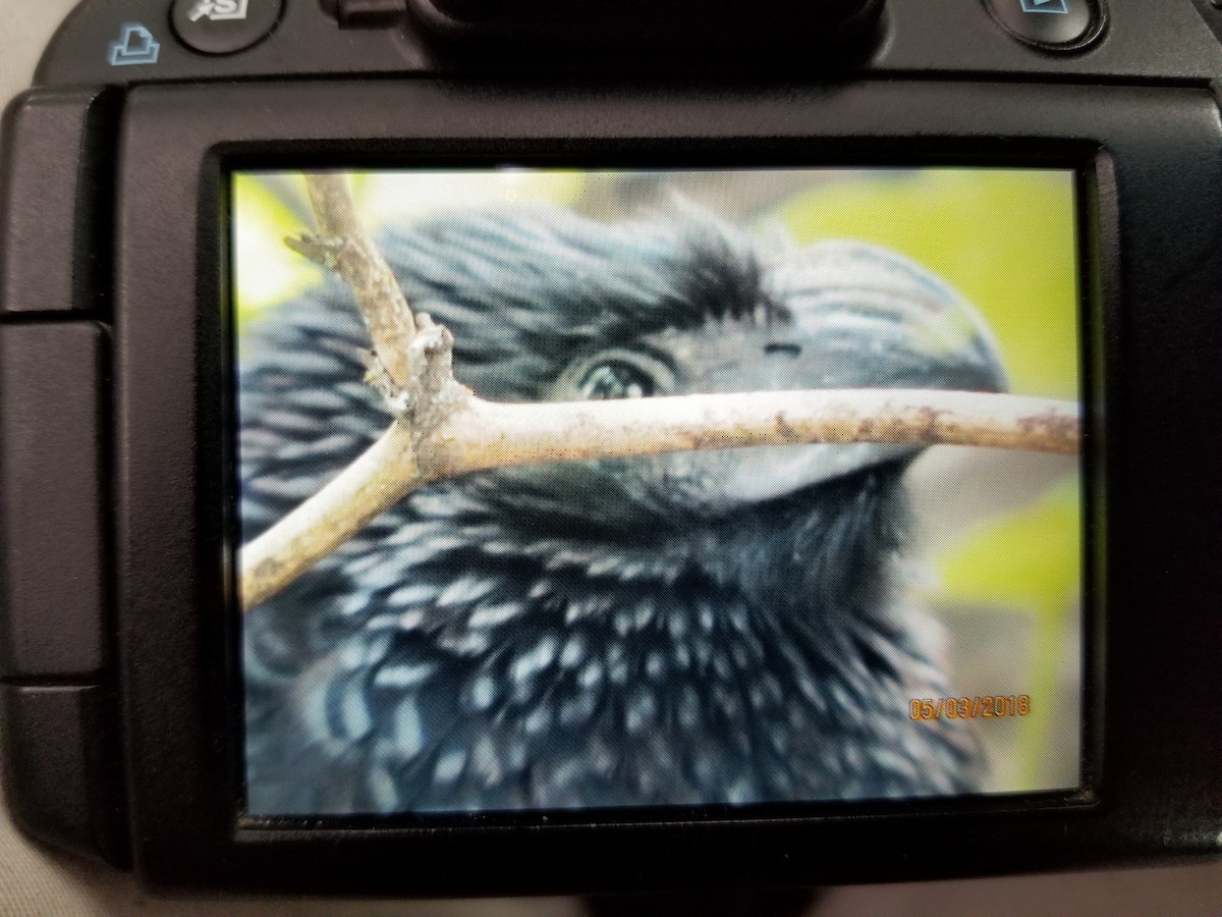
What's the length of the vector from pixel <754, 767> to the photo on camera screen at <665, 545> (inches)?
Approx. 0.6 inches.
Give me the direct distance from pixel <268, 246> to pixel <95, 678>. Answer in inches.
Approx. 1.2 inches.
Distance of the photo on camera screen at <665, 545> from the lens (inches)?
Approx. 2.7 inches.
